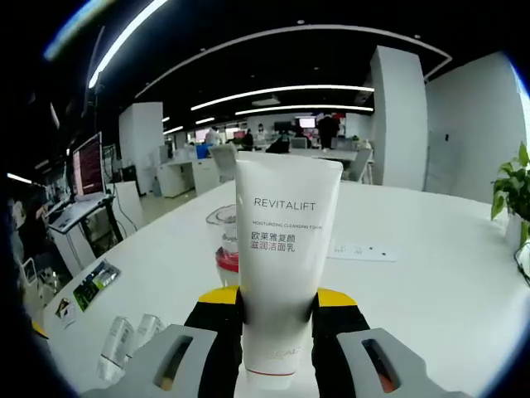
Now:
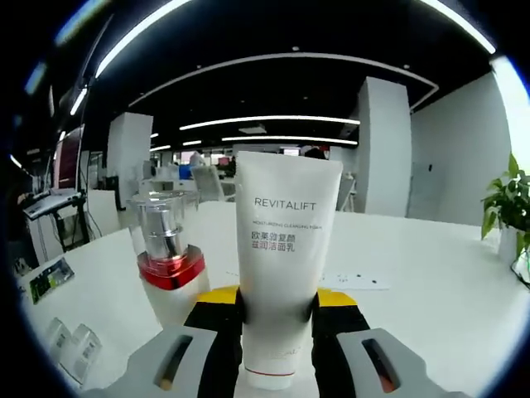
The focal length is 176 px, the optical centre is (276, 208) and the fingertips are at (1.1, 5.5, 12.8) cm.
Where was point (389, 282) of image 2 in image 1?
[398, 254]
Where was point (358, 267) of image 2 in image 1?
[371, 239]
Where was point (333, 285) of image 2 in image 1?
[349, 256]
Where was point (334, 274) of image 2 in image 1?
[350, 246]
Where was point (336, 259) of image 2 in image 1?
[352, 232]
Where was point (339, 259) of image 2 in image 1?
[354, 233]
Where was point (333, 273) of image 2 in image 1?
[349, 245]
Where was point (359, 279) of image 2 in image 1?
[371, 252]
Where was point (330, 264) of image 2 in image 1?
[345, 238]
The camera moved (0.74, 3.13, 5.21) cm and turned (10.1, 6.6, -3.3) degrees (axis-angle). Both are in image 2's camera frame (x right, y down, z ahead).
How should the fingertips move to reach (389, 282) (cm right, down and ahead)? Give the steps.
In image 1: (398, 254)
Lens distortion: too large to triangulate
Depth: about 25.5 cm
Right of the camera: about 21.0 cm
Down from the camera: about 13.8 cm
Offset = (right, down, depth) - fingertips = (21.0, 13.8, 25.5) - (1.1, 5.5, 12.8) = (19.9, 8.3, 12.7) cm
Between the fingers? no
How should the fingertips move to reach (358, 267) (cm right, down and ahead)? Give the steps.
In image 1: (371, 239)
Lens distortion: too large to triangulate
Depth: about 31.9 cm
Right of the camera: about 17.0 cm
Down from the camera: about 12.2 cm
Offset = (right, down, depth) - fingertips = (17.0, 12.2, 31.9) - (1.1, 5.5, 12.8) = (15.9, 6.7, 19.1) cm
Between the fingers? no
